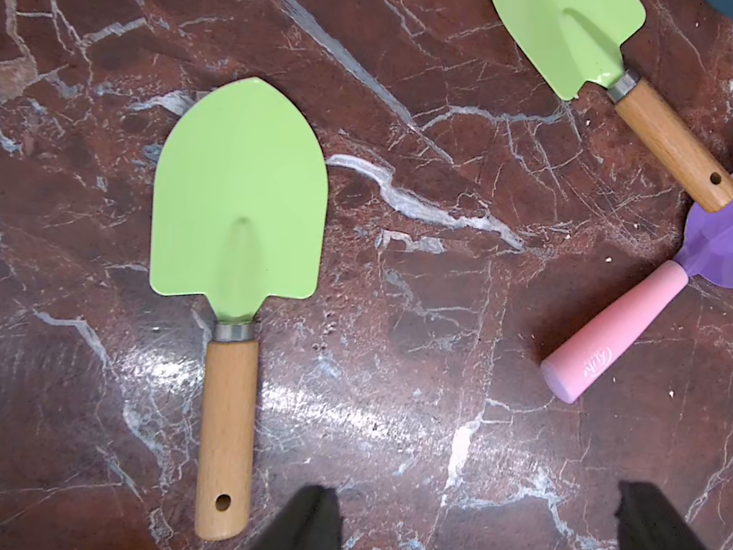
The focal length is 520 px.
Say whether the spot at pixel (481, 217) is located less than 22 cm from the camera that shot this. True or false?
False.
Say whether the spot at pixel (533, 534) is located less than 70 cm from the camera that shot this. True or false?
True.
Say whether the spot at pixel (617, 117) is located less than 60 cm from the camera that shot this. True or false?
True.
